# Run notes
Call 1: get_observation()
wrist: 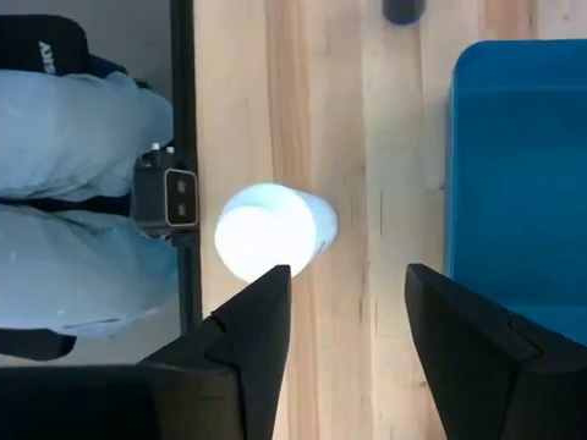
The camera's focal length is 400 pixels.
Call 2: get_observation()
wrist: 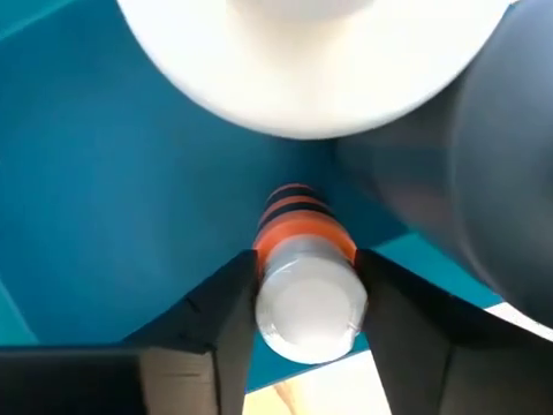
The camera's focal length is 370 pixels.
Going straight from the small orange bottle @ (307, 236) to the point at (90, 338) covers 16 centimetres.
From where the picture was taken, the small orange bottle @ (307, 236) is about 10 centimetres away.
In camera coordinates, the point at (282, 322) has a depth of 9 centimetres.
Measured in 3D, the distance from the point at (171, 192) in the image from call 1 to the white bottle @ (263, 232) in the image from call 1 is 15 centimetres.
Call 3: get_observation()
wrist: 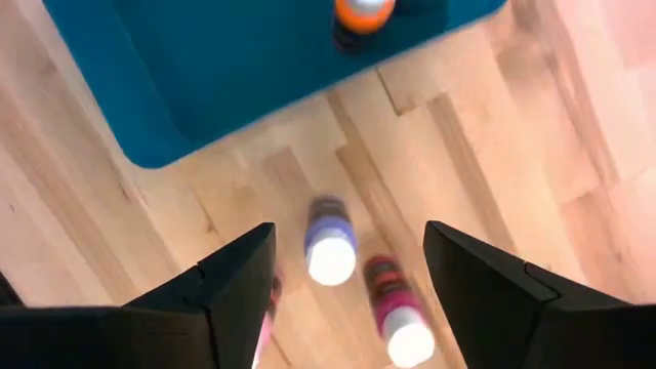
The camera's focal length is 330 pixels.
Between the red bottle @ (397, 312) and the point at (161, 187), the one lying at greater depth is the point at (161, 187).
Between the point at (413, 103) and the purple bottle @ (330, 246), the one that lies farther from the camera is the point at (413, 103).
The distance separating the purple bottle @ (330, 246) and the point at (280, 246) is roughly 11 centimetres.
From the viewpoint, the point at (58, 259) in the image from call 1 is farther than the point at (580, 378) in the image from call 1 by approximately 62 centimetres.
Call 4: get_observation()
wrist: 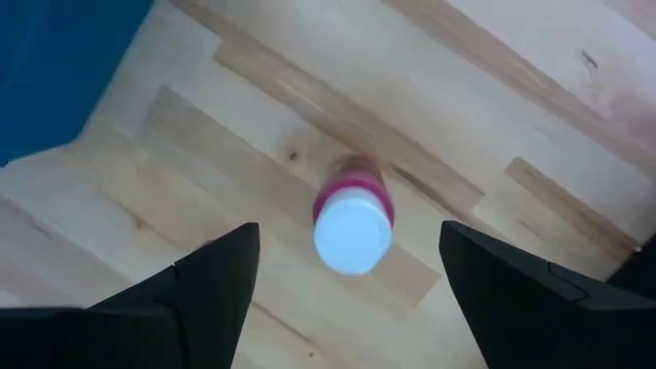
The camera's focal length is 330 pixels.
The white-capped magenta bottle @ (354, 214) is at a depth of 11 centimetres.
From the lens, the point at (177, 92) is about 21 centimetres away.
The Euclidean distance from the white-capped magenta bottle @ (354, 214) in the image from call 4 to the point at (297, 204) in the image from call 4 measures 11 centimetres.
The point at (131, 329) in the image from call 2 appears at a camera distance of 20 centimetres.
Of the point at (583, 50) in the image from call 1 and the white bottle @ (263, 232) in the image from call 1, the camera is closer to the white bottle @ (263, 232) in the image from call 1.
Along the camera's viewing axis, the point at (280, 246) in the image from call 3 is 28 centimetres out.
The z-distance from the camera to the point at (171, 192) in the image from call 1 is 29 centimetres.
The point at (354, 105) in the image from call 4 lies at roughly 20 centimetres from the camera.
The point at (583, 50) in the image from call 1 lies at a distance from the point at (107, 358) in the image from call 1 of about 123 centimetres.
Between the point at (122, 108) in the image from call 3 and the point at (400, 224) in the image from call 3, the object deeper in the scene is the point at (400, 224) in the image from call 3.
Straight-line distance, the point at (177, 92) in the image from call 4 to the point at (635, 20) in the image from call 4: 26 centimetres.
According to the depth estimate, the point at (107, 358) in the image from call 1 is 113 centimetres from the camera.
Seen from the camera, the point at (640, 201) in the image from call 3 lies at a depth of 28 centimetres.
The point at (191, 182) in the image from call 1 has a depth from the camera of 32 centimetres.
